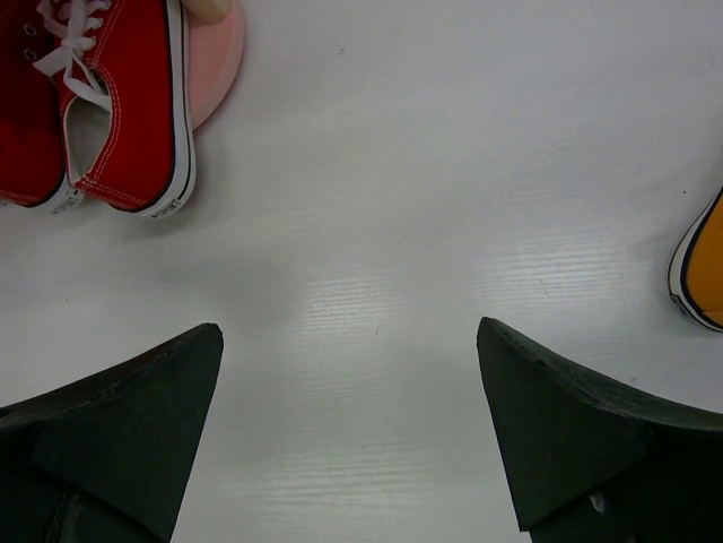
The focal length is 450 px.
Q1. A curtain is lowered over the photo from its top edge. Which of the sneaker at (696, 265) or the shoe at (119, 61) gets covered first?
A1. the shoe

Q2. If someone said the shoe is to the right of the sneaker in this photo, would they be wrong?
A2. yes

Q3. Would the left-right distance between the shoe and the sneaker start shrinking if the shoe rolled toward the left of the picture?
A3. no

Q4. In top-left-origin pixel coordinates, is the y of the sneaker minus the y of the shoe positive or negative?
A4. positive

